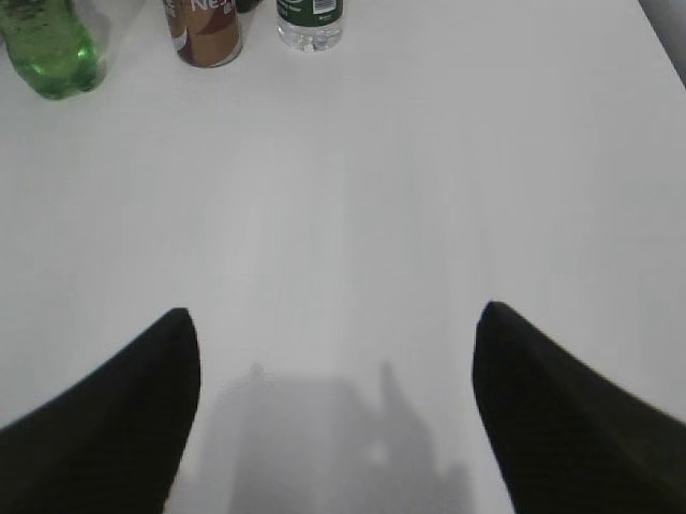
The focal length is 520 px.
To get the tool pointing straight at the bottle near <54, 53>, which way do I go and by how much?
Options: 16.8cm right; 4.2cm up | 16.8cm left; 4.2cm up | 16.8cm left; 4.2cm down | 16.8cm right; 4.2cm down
16.8cm left; 4.2cm up
